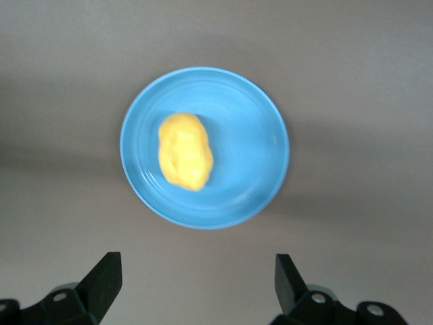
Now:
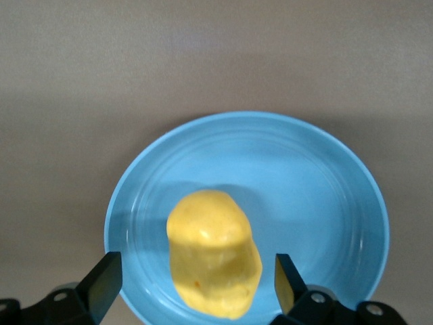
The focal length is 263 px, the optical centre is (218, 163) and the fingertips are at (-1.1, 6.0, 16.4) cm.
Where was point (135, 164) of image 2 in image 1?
[143, 95]
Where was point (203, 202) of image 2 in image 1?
[180, 116]
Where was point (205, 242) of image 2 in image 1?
[180, 136]
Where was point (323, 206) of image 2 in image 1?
[253, 129]
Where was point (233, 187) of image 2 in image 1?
[200, 115]
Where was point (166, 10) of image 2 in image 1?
[167, 3]
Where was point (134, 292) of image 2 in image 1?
[133, 175]
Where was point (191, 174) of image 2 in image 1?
[175, 107]
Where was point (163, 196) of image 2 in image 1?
[157, 119]
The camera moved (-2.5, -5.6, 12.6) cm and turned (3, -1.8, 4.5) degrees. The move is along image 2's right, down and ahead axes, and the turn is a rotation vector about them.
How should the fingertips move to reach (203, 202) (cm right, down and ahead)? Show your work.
In image 1: (180, 116)
Lens distortion: small
Without the rotation = (180, 116) rotated by (-3, 1.8, -4.5) degrees = (186, 133)
Parallax in y = 133 - 202 = -69 px
Pixels from centre = 133 - 163 = -30 px
Depth = (focal length × move down - pixels from centre × move ahead) / parallax = (263 × (-5.6) - (-30) × 12.6) / (-69) = (-1472.8 - (-378)) / (-69) = -1094.8 / (-69) = 15.9 cm
Right of the camera = (x - centre x) × depth / focal length = (203 - 218) × 15.9 / 263 = -0.9 cm
Down from the camera = (y - centre y) × depth / focal length = (202 - 163) × 15.9 / 263 = 2.4 cm
From the fingertips = (right, down, depth) - fingertips = (-0.9, 2.4, 15.9) - (-1.1, 6.0, 16.4) = (0.2, -3.6, -0.5) cm
Between the fingers? no
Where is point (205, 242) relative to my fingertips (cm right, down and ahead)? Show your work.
In image 1: (180, 136)
Lens distortion: small
Without the rotation = (180, 136) rotated by (-3, 1.8, -4.5) degrees = (187, 153)
Parallax in y = 153 - 242 = -89 px
Pixels from centre = 153 - 163 = -10 px
Depth = (focal length × move down - pixels from centre × move ahead) / parallax = (263 × (-5.6) - (-10) × 12.6) / (-89) = (-1472.8 - (-126)) / (-89) = -1346.8 / (-89) = 15.1 cm
Right of the camera = (x - centre x) × depth / focal length = (205 - 218) × 15.1 / 263 = -0.7 cm
Down from the camera = (y - centre y) × depth / focal length = (242 - 163) × 15.1 / 263 = 4.5 cm
From the fingertips = (right, down, depth) - fingertips = (-0.7, 4.5, 15.1) - (-1.1, 6.0, 16.4) = (0.4, -1.5, -1.3) cm
Between the fingers? maybe
